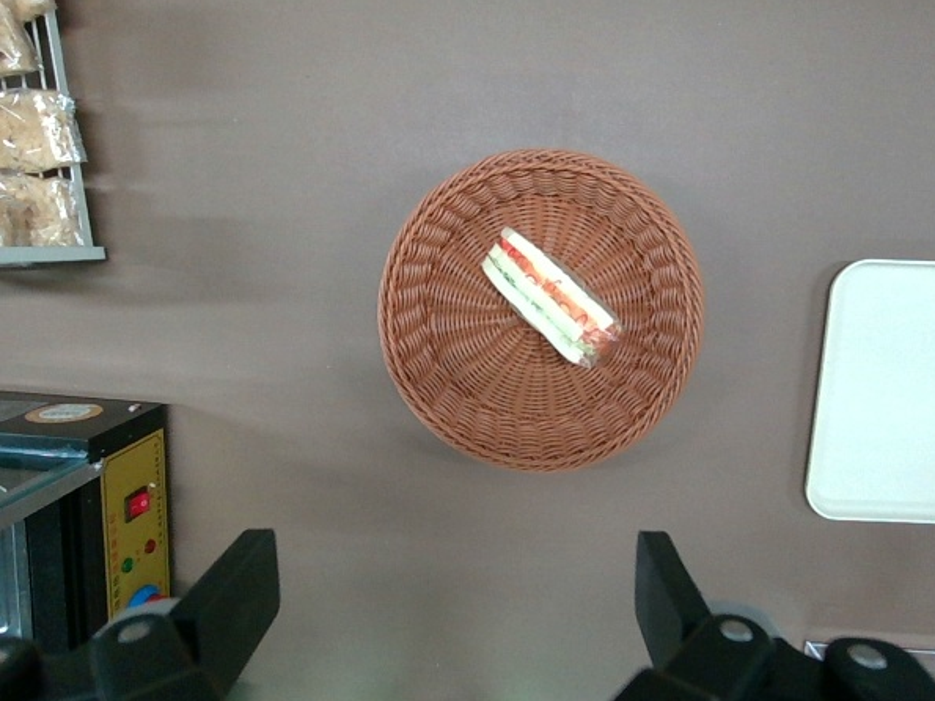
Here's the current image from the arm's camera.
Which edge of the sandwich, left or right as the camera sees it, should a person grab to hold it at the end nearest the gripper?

left

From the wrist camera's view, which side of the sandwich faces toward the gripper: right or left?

left

